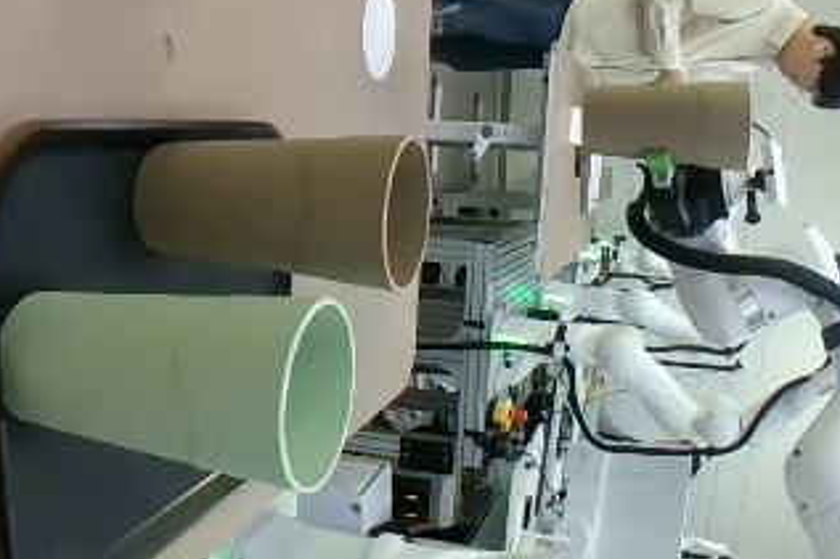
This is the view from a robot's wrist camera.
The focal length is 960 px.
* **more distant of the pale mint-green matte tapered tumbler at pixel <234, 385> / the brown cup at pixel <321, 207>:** brown cup
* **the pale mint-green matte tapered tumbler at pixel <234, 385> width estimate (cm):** 7
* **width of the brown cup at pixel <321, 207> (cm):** 7
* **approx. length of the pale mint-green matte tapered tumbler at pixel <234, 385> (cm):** 17
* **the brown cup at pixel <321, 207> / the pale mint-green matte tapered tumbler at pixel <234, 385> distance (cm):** 14
